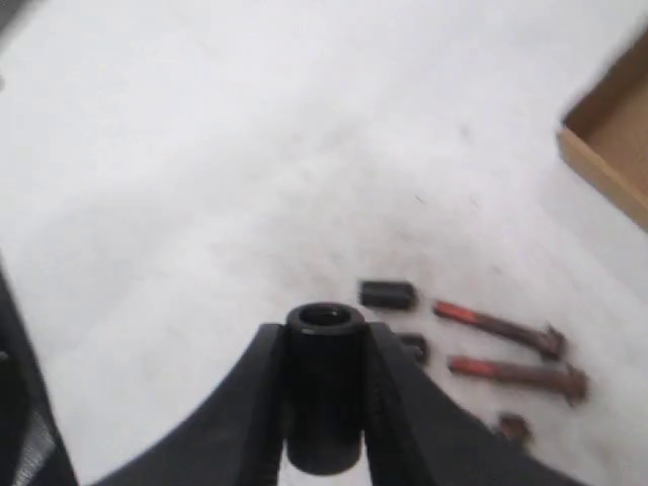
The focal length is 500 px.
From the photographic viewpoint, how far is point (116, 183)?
14.55 inches

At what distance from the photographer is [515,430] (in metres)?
0.256

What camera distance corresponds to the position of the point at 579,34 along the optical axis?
0.863 ft

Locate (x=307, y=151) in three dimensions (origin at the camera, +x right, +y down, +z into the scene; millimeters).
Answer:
(-11, -44, 316)

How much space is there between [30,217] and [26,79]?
111 mm

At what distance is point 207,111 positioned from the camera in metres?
0.342

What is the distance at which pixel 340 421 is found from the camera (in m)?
0.106

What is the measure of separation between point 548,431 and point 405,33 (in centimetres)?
23.2

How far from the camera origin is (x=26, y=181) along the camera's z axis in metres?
0.402

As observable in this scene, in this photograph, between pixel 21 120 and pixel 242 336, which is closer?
pixel 242 336

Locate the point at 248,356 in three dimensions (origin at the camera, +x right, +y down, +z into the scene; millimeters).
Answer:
(-15, 27, 96)

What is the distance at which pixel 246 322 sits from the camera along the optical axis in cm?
32.6

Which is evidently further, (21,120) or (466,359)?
(21,120)

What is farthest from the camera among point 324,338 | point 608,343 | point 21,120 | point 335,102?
point 21,120

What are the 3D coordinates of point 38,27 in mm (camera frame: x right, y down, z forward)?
(-228, -153, 397)

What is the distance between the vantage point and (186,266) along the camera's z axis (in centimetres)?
34.5

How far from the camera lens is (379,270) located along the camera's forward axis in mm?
297

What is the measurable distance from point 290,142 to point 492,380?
0.603 feet

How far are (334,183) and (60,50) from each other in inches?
9.91

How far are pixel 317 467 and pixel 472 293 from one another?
18.9 cm

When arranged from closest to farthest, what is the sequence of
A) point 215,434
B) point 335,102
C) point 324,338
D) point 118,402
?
point 215,434 < point 324,338 < point 335,102 < point 118,402

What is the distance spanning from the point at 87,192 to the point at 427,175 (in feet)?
0.843

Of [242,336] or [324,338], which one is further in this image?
[242,336]
